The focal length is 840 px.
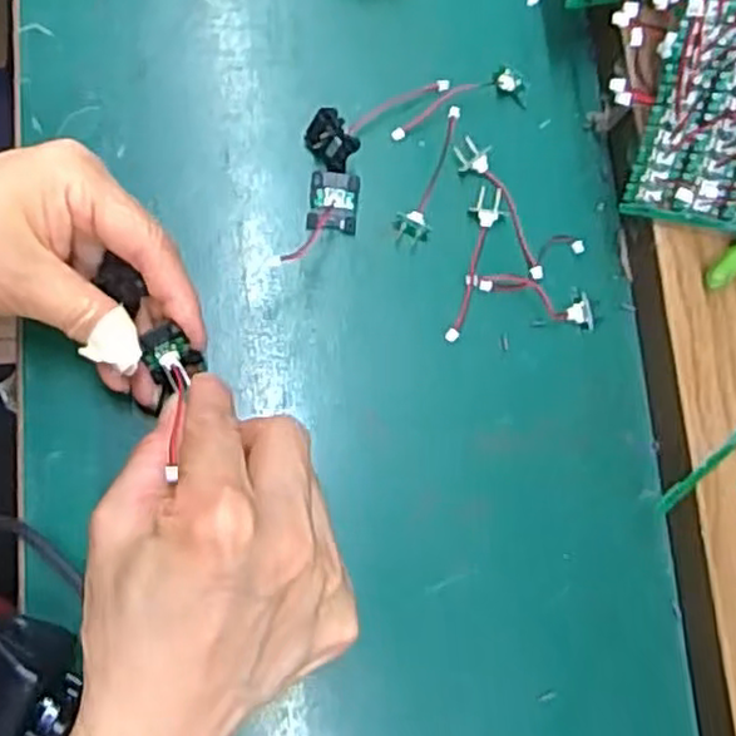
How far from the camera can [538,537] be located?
34.4 cm

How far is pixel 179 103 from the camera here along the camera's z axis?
36.1 cm

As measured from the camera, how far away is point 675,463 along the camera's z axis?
335 millimetres

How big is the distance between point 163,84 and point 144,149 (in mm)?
32

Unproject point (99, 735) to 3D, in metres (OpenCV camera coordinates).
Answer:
(-0.081, 0.110, 0.244)

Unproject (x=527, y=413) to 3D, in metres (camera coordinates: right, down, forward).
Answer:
(0.060, 0.018, 0.352)

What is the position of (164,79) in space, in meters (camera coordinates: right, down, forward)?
(-0.092, -0.128, 0.363)

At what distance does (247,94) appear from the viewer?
369 mm

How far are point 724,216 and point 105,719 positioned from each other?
11.14 inches

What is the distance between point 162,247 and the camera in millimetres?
296

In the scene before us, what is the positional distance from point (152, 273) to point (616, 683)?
0.760 ft

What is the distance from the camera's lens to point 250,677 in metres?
0.26

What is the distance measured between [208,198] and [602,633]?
0.769 feet

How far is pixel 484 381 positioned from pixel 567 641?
0.10 m

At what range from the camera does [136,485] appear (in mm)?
270

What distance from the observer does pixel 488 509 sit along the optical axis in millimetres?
343

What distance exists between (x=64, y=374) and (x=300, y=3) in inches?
7.84

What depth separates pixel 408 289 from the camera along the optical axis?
14.20 inches
